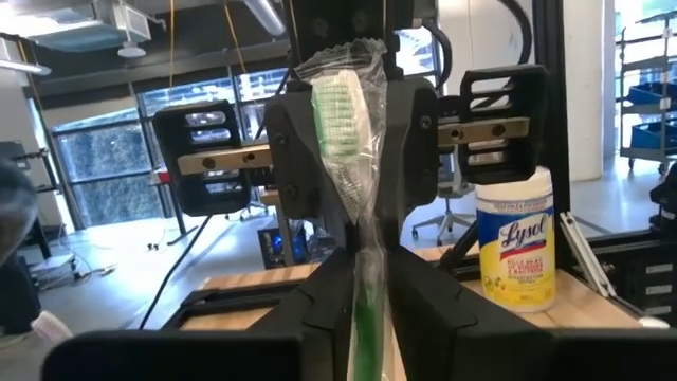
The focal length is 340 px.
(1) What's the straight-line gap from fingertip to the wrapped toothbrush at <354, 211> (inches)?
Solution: That's about 0.7 inches.
